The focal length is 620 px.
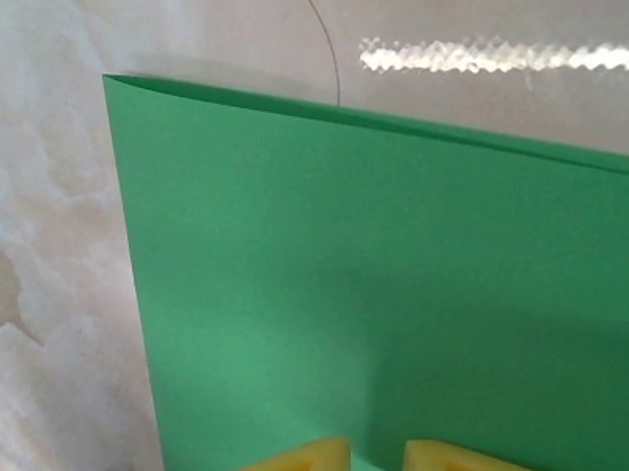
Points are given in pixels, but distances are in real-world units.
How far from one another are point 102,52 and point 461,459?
0.089 meters

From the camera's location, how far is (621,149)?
0.195 ft

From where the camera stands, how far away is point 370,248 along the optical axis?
0.273 feet

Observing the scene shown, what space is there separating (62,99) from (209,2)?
0.159 feet

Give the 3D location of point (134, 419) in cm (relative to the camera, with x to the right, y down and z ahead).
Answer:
(-4.1, 4.2, 14.7)

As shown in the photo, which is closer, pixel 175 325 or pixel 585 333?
pixel 585 333

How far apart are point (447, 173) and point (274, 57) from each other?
0.101 ft

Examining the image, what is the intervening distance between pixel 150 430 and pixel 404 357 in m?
0.080

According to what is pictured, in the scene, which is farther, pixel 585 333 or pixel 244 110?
pixel 244 110

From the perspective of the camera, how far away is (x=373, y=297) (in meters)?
0.086

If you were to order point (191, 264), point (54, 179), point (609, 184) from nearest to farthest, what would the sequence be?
point (609, 184) → point (191, 264) → point (54, 179)

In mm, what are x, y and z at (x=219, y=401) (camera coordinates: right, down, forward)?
(-18, 32, 121)

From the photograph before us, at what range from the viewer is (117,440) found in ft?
0.513

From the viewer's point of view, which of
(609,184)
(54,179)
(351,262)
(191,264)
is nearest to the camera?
(609,184)

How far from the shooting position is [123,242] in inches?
4.96

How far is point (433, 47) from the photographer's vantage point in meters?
0.070

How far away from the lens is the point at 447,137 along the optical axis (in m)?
0.071

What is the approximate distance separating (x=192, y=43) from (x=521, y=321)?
0.063 m

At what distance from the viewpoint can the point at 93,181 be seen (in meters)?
0.126

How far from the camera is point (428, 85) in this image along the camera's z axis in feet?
0.236

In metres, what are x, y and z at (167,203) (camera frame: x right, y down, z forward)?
(-0.025, -0.006, 0.110)

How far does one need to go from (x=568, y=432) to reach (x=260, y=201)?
0.175 feet
